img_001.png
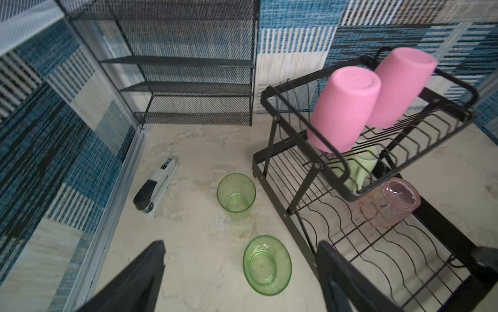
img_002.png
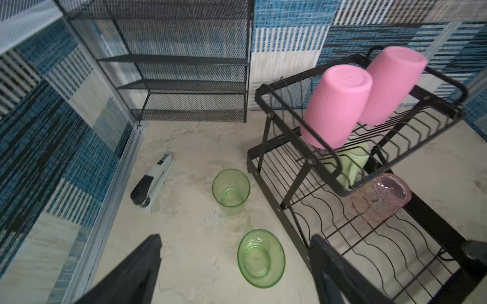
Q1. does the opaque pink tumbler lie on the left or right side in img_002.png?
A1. right

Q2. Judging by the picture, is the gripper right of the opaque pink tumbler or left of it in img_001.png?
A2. left

